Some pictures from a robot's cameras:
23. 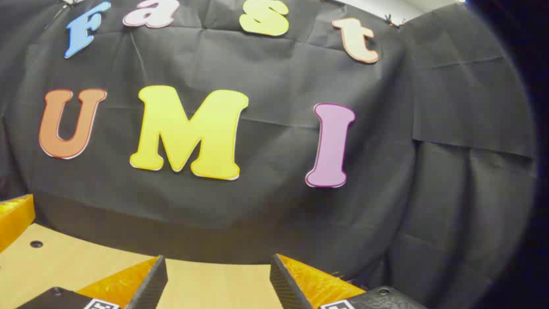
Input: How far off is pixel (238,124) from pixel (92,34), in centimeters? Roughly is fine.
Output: ~81 centimetres.
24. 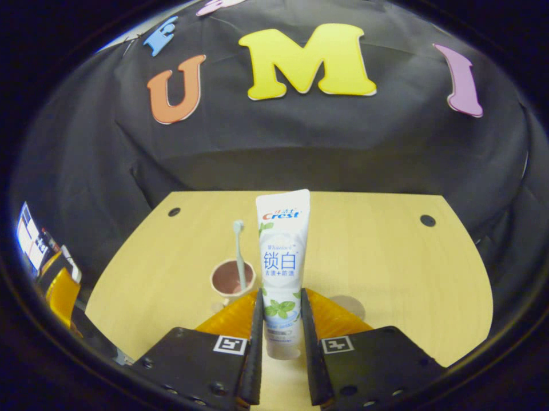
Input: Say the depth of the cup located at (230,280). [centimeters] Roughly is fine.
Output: ~28 centimetres.
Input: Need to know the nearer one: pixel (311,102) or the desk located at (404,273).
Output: The desk located at (404,273).
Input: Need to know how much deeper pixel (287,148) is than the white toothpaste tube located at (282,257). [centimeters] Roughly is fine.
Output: ~41 centimetres.
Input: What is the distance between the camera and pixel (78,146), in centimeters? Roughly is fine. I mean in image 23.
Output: ~50 centimetres.
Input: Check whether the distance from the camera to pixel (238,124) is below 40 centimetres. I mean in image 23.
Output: Nope.
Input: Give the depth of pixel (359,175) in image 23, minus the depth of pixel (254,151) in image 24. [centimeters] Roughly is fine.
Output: 18 centimetres.
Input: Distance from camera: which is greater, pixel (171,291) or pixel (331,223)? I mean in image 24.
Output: Pixel (331,223).
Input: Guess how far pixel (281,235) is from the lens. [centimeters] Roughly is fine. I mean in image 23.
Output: ~67 centimetres.
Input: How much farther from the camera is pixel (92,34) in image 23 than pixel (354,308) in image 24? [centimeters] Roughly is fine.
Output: 24 centimetres.
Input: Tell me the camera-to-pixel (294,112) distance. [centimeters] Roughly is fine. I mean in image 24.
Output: ~46 centimetres.
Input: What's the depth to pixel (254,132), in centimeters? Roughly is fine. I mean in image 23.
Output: ~66 centimetres.
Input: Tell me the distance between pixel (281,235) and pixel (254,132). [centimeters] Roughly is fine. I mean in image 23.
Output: ~40 centimetres.
